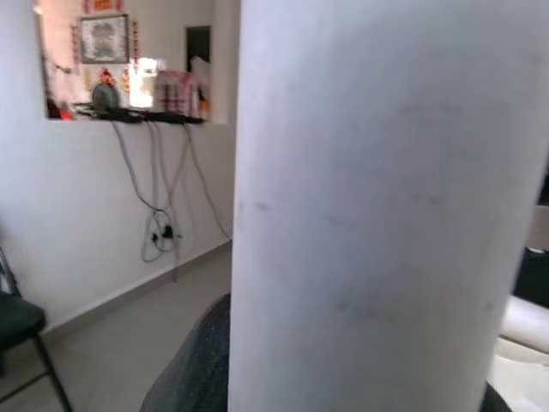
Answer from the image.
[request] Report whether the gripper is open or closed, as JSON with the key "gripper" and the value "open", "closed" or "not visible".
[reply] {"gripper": "not visible"}
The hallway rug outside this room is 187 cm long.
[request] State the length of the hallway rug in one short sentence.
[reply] The hallway rug is 187 cm long.
[request] Does the leg at [377, 215] lie beyond 0.051 m of the camera? True or false?
[reply] False.
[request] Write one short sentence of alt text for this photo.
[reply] A large pale cylindrical object blocks much of the view of a room with white walls, a dark chair and hanging cables.
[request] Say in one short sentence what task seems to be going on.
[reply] The task isn't clear, because a large pale object in the foreground blocks much of the view and no action can be seen.
[request] Which is the closer of the two, the point at [10, 265] or the point at [322, 164]? Tell me briefly.
[reply] The nearer one is the point at [322, 164].
[request] Which is the more faraway one, the point at [416, 146] or the point at [15, 282]? Tell me briefly.
[reply] Probably the point at [15, 282].
